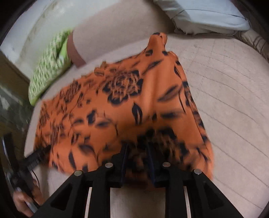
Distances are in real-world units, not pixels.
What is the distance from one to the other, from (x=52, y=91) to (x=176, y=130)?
60.0cm

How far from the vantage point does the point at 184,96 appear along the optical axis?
0.351ft

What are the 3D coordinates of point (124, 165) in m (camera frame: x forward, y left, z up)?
(0.082, 0.010, -0.042)

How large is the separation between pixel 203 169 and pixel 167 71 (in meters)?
0.126

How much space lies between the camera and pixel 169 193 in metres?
0.048

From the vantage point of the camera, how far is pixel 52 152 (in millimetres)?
136

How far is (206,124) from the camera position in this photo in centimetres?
11.4

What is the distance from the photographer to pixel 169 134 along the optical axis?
10.3 cm

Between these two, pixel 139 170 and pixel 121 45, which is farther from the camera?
pixel 121 45

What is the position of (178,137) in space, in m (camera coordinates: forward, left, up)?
(0.098, -0.043, -0.021)

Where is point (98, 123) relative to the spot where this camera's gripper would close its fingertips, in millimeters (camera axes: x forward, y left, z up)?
(3, 52, 27)

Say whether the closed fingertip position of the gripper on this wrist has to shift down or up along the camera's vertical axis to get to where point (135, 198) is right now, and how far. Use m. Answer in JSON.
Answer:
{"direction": "down", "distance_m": 0.067}

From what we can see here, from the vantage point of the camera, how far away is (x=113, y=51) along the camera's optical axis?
33.0cm

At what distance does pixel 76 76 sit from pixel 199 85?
42.3 centimetres

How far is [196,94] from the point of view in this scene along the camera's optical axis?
5.38 inches

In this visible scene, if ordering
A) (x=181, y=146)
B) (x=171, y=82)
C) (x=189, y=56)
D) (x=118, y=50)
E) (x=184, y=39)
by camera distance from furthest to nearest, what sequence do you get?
(x=118, y=50) → (x=184, y=39) → (x=189, y=56) → (x=171, y=82) → (x=181, y=146)

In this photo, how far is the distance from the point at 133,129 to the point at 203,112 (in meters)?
0.100

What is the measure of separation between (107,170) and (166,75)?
125mm

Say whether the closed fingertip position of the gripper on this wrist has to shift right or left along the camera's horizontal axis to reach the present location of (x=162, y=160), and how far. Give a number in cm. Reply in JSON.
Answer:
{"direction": "right", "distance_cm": 2.2}

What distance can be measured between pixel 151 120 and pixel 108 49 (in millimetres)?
423

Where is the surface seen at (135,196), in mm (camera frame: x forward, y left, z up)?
(103, 1, -102)

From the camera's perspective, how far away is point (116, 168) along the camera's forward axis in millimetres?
76

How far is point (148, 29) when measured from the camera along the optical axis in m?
0.291

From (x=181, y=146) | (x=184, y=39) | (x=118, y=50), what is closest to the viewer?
(x=181, y=146)

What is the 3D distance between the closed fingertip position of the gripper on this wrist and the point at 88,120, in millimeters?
77

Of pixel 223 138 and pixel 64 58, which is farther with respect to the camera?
pixel 64 58

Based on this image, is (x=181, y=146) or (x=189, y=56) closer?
(x=181, y=146)
